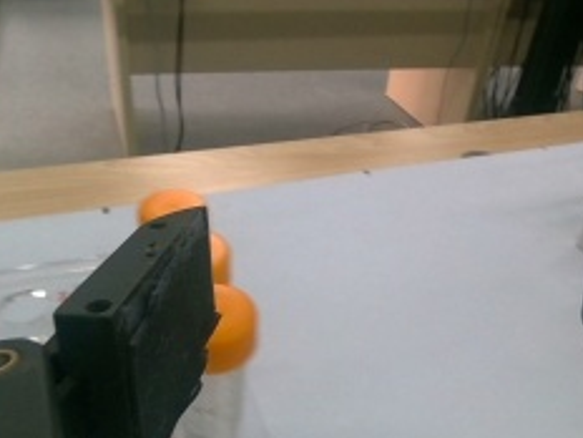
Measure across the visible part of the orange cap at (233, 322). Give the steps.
Actual size ≈ 1.9 cm
Edge pixels: (229, 368), (236, 290)
Apparent size = √((236 − 229)² + (368 − 290)²) = 78 px
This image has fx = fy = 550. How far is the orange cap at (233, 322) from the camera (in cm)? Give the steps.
Distance = focal length × actual size ÷ apparent size = 550 × 1.9 ÷ 78 = 13.4 cm
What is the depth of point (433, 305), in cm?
32.8
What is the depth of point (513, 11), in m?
1.74
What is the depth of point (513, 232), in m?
0.40
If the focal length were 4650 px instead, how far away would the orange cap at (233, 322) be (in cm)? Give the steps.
Distance = focal length × actual size ÷ apparent size = 4650 × 1.9 ÷ 78 = 113.3 cm
